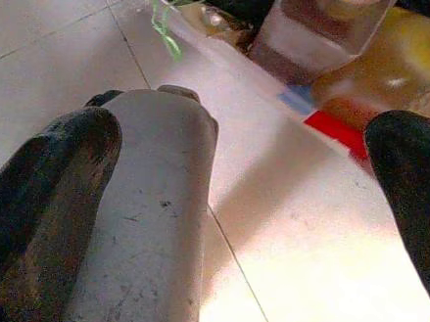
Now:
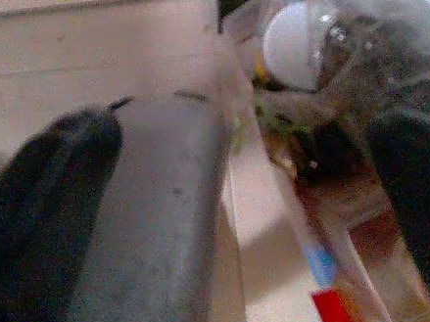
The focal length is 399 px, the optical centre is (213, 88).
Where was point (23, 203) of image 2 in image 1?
on the gripper
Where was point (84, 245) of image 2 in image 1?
on the gripper
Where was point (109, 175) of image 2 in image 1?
on the gripper
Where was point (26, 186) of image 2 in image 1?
on the gripper
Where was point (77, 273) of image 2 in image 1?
on the gripper
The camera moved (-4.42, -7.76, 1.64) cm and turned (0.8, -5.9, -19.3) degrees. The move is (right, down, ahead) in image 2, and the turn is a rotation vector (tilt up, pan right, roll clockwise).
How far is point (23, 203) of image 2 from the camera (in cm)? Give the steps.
In image 1: it moves with the camera, so can't triangulate
Depth ≈ 6.2 cm
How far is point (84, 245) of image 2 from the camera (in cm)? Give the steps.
In image 1: it moves with the camera, so can't triangulate
Depth ≈ 8.4 cm
